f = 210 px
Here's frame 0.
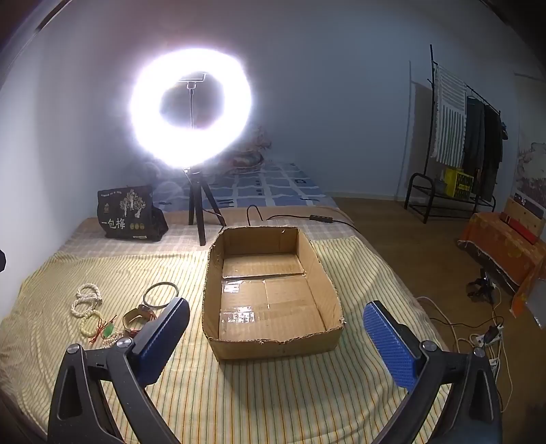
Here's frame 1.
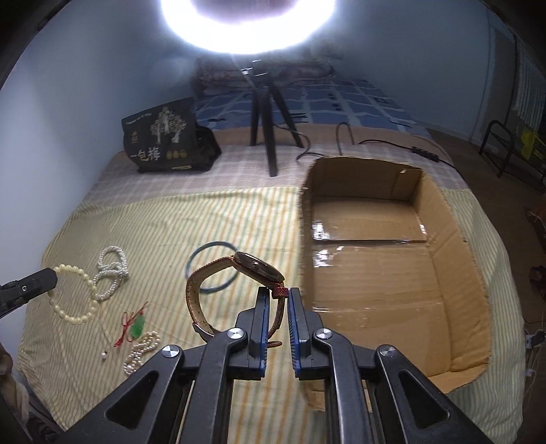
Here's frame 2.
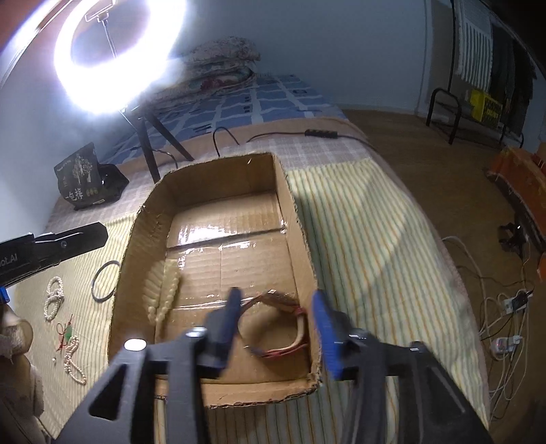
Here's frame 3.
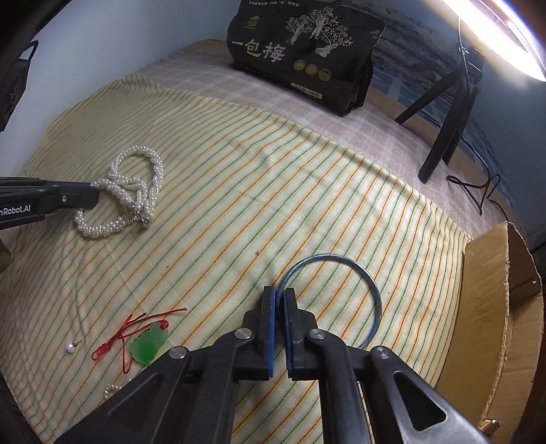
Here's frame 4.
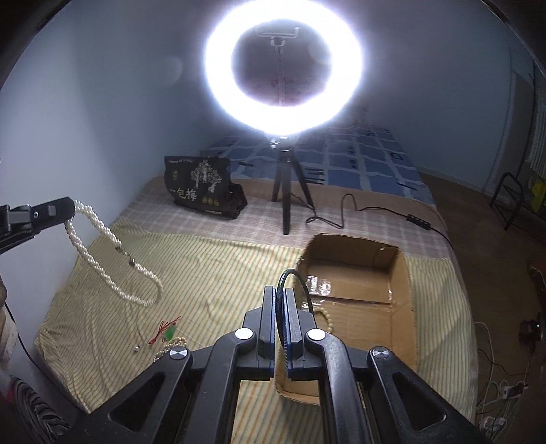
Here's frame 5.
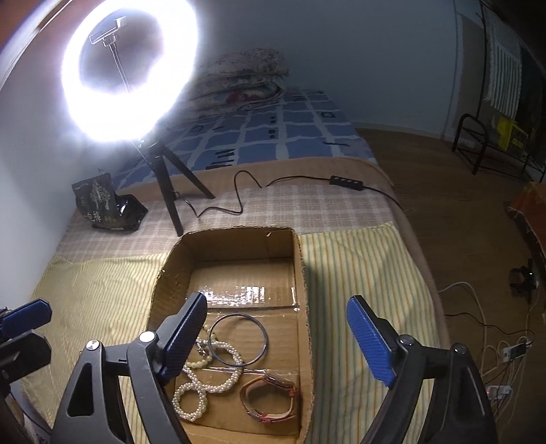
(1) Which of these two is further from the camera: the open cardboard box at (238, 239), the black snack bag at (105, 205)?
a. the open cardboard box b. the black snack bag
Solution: b
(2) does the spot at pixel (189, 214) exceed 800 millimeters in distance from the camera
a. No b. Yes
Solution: a
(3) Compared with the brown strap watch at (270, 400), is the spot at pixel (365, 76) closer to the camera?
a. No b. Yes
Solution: a
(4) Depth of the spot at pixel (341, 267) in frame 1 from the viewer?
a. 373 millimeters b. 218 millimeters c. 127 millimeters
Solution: b
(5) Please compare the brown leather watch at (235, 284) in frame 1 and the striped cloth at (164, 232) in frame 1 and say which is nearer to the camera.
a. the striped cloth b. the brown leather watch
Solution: b
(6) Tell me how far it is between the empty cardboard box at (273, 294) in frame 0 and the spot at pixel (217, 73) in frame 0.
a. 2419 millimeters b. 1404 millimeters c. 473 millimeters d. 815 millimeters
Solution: c
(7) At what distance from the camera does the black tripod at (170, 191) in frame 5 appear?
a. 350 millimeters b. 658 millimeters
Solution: a
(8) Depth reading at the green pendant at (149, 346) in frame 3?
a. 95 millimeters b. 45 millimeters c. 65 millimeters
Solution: a
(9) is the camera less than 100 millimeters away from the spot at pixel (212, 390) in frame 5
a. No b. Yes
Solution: a
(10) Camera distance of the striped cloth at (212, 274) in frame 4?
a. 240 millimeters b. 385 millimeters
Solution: b
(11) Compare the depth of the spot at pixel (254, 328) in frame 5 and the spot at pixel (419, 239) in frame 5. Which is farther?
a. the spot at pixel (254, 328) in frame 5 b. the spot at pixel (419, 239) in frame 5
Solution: b
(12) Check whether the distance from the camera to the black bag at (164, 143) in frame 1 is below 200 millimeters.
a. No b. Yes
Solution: a
